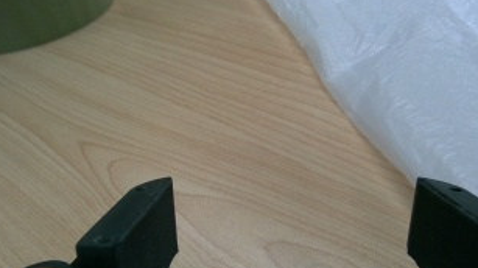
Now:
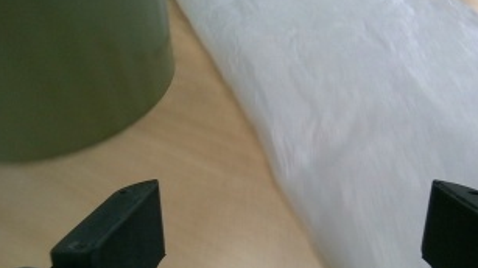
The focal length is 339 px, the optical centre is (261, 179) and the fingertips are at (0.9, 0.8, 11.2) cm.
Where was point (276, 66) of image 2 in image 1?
[325, 2]
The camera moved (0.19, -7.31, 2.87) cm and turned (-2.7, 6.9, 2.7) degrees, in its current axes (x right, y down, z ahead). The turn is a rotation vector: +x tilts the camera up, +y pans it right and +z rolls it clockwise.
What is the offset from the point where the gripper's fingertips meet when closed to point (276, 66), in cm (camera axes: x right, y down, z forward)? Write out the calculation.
Match in image 1: (325, 2)
Lens distortion: small
Corrected for the turn = (325, 2) rotated by (2.7, -6.9, -2.7) degrees = (276, -18)
Parallax in y = -18 - 66 = -84 px
Pixels from centre = -18 - 179 = -197 px
Depth = (focal length * move down - pixels from centre * move ahead) / parallax = (339 * (-7.31) - (-197) * 2.87) / (-84) = (-2478.09 - (-565.39)) / (-84) = -1912.7 / (-84) = 22.8 cm
Right of the camera = (x - centre x) * depth / focal length = (276 - 261) * 22.8 / 339 = 1.0 cm
Down from the camera = (y - centre y) * depth / focal length = (66 - 179) * 22.8 / 339 = -7.6 cm
Offset = (right, down, depth) - fingertips = (1.0, -7.6, 22.8) - (0.9, 0.8, 11.2) = (0.1, -8.4, 11.6) cm
Is that point where the fingertips would close? no
